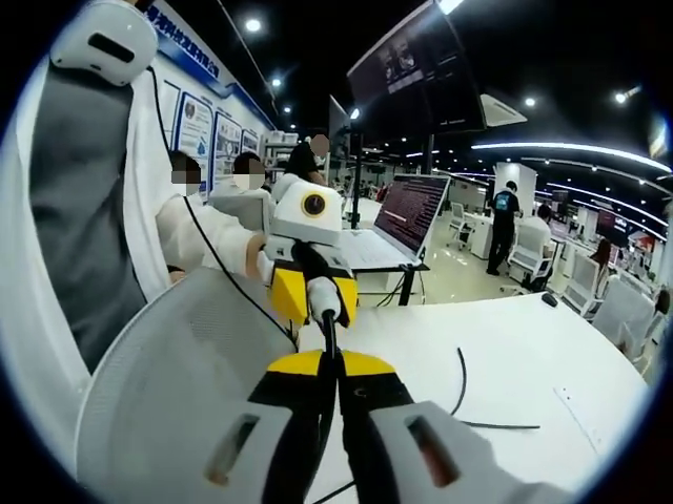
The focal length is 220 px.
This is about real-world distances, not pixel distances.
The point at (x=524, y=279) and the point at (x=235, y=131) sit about 444 cm from each other.
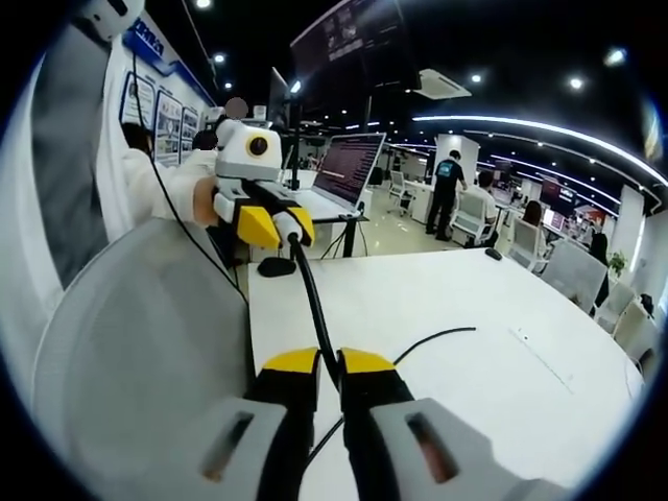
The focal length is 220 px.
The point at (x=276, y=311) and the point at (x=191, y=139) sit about 389 cm from each other.
